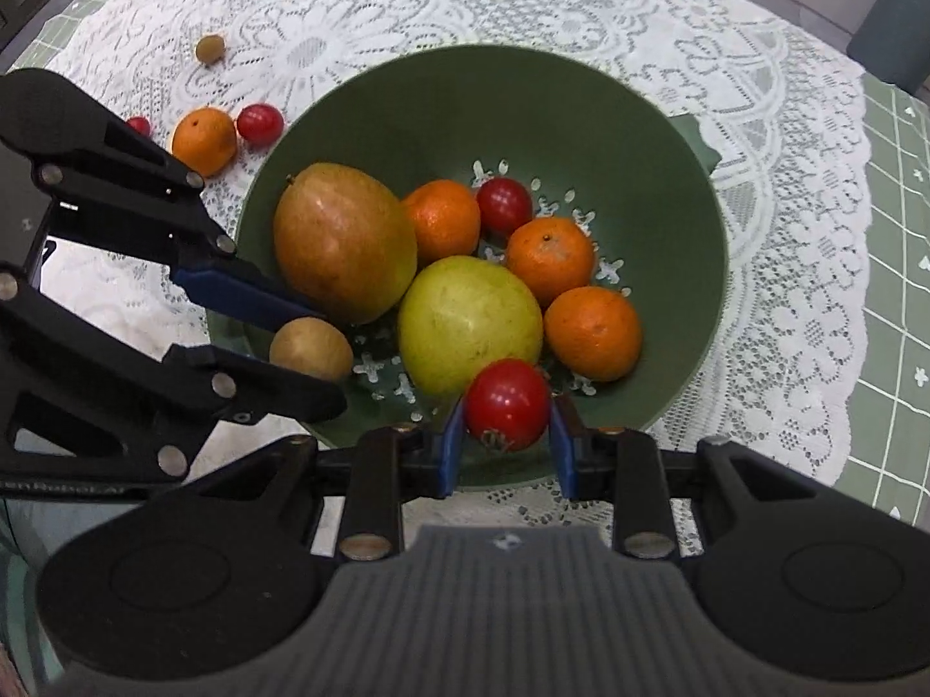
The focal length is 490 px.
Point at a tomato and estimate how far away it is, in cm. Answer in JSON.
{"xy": [508, 405], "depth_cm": 14.0}
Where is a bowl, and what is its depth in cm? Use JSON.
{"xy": [669, 168], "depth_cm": 20.8}
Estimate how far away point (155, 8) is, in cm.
37.4
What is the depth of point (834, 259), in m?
0.273
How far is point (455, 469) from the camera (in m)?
0.113
